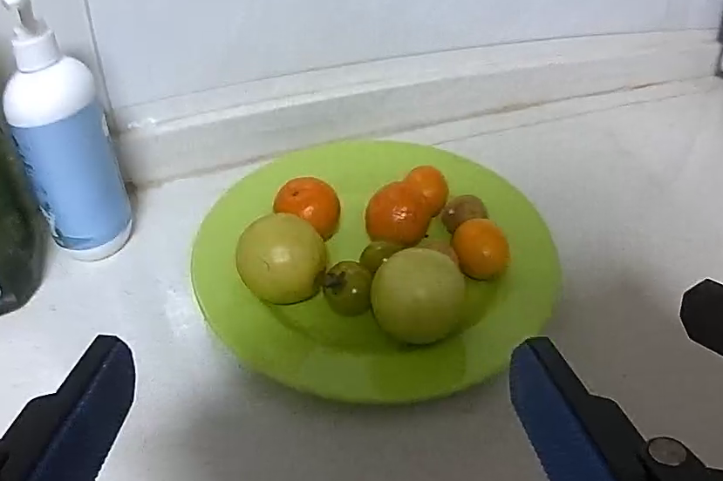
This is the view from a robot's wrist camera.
**From a fixed spot the same distance from both, which of the green plate seen at (330, 355) or the large green fruit seen at (417, 288) would need less zoom to fill the frame?**
the green plate

**Should I tell someone to clear more table space for the large green fruit seen at (417, 288) than for the green plate seen at (330, 355)?**
no

